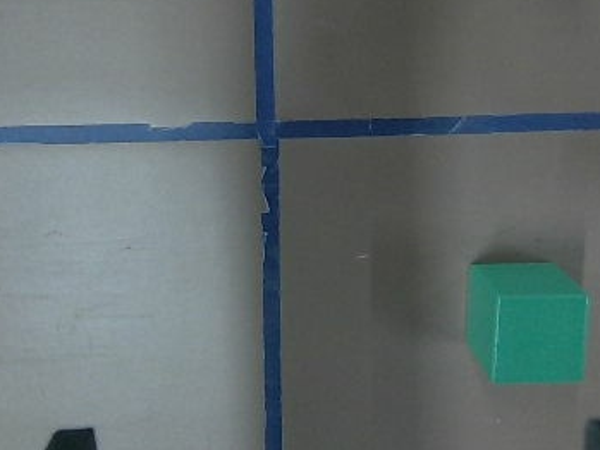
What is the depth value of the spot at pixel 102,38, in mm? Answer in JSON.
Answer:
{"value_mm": 402}
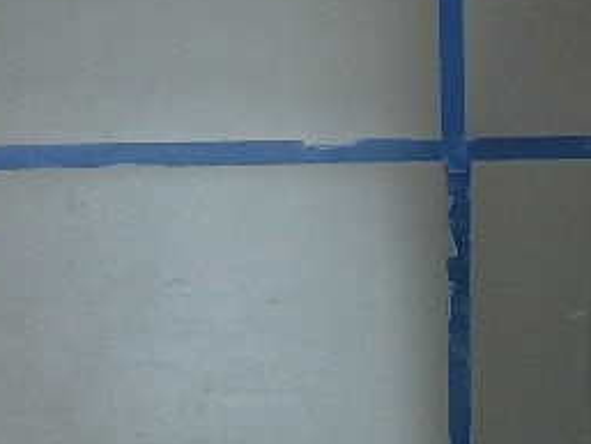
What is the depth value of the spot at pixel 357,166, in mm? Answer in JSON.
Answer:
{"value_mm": 442}
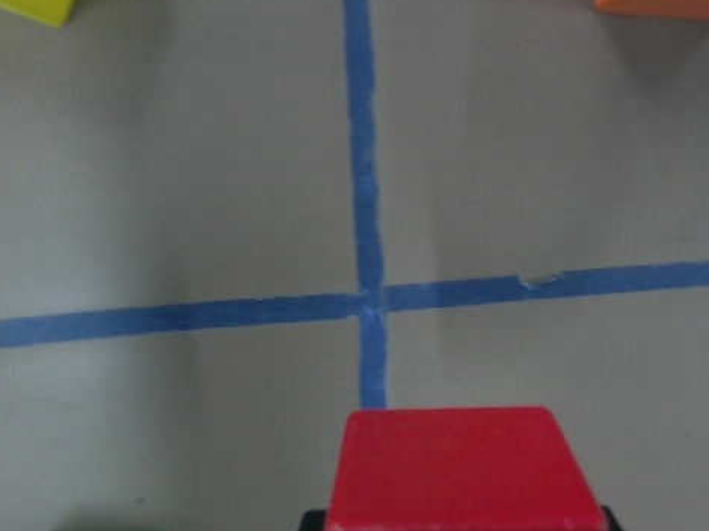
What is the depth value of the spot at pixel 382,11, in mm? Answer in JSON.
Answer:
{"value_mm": 240}
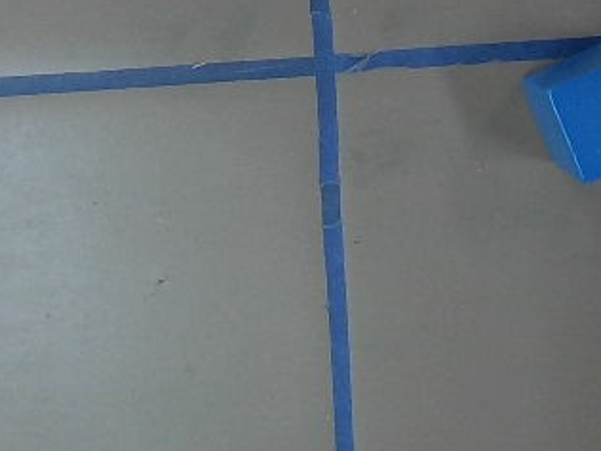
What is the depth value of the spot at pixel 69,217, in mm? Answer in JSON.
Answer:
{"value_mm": 463}
